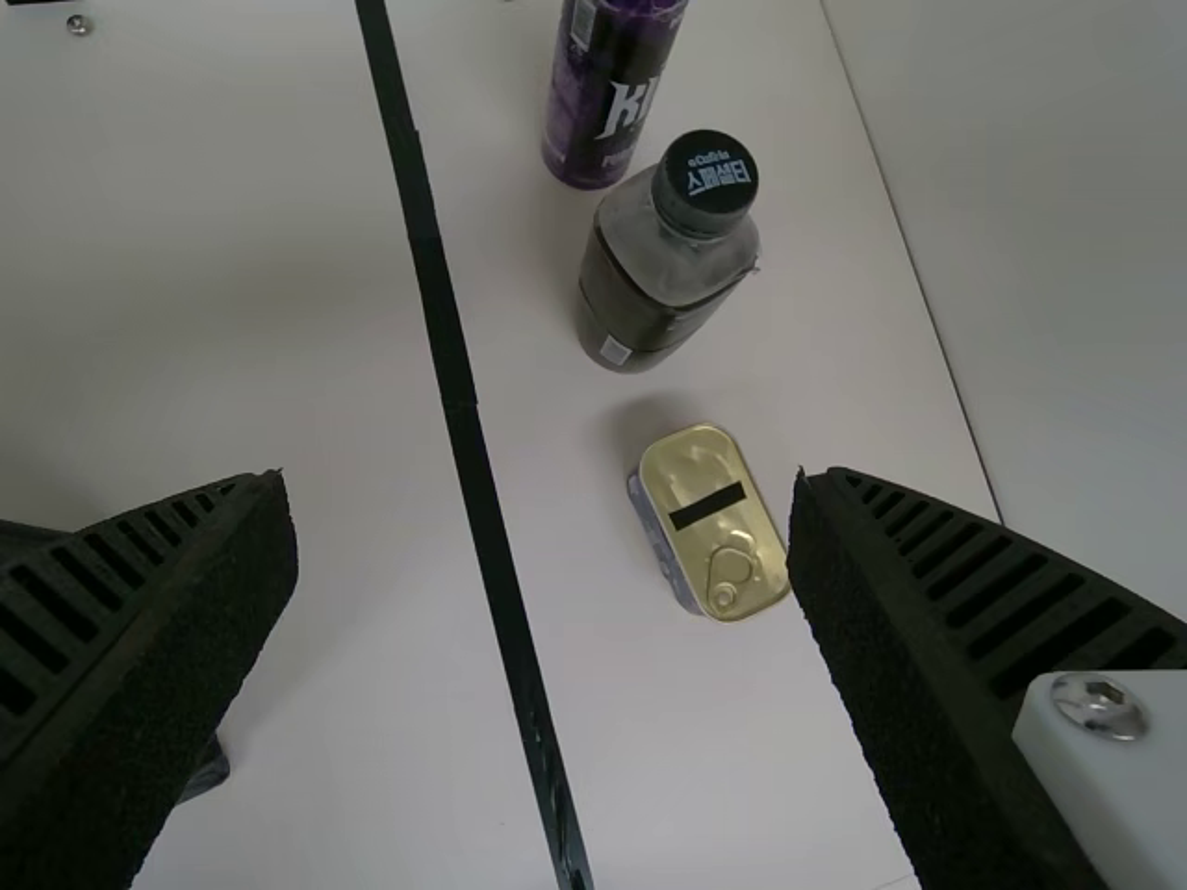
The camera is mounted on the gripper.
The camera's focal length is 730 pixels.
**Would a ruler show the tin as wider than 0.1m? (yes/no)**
no

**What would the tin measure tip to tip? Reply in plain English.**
That's around 0.100m.

